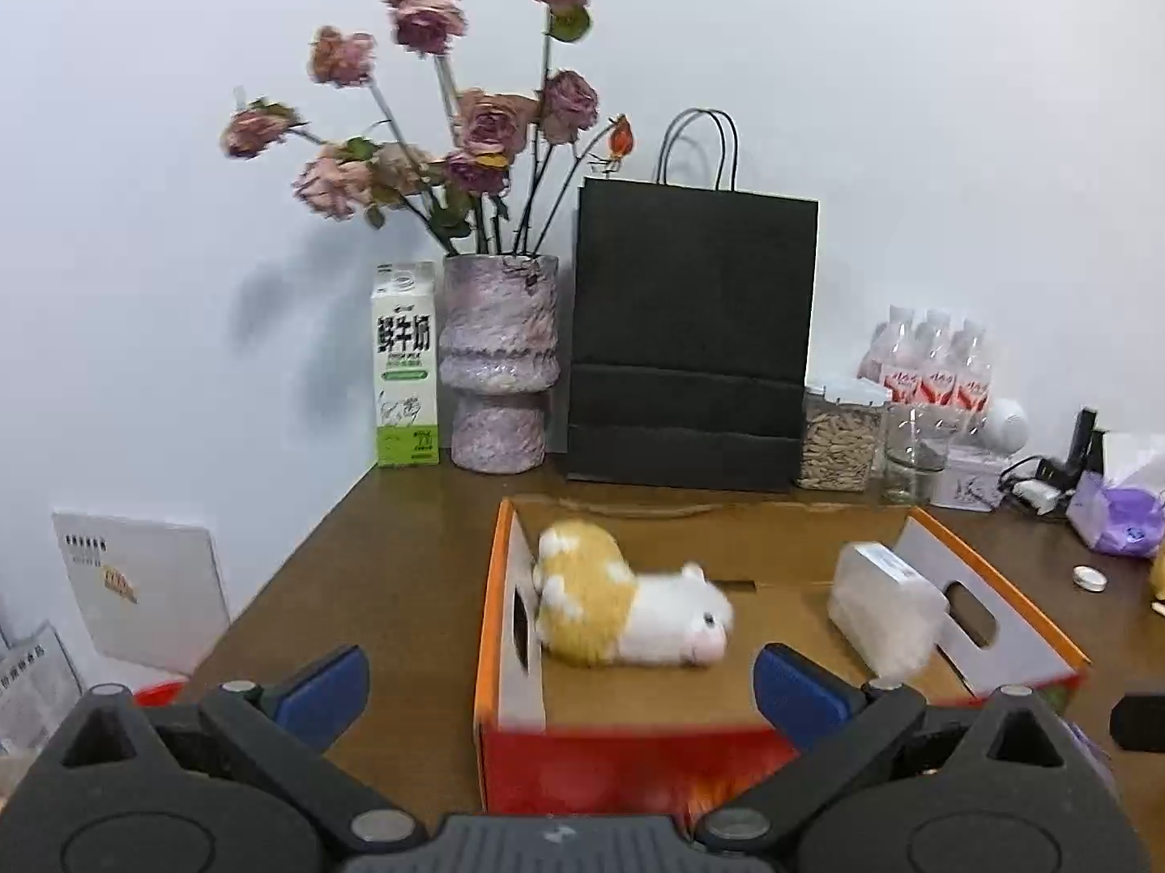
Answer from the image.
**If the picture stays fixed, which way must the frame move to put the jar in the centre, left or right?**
Right.

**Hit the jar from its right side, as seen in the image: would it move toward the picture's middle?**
Yes.

